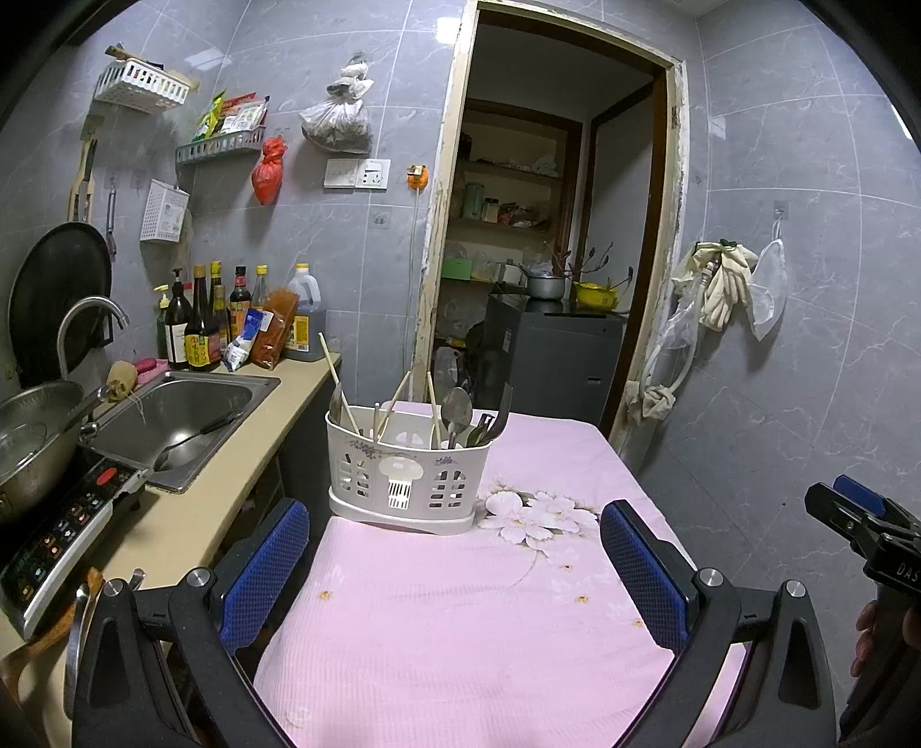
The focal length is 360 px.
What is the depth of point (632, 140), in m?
1.20
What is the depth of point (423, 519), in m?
0.40
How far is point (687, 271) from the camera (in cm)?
83.3
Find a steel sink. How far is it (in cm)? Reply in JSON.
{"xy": [172, 415], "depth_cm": 66.1}
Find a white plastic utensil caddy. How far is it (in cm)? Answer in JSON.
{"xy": [406, 469], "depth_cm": 36.9}
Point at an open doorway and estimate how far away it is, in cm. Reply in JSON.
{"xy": [547, 259], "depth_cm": 204.2}
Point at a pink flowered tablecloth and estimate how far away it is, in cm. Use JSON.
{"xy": [460, 621], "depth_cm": 29.8}
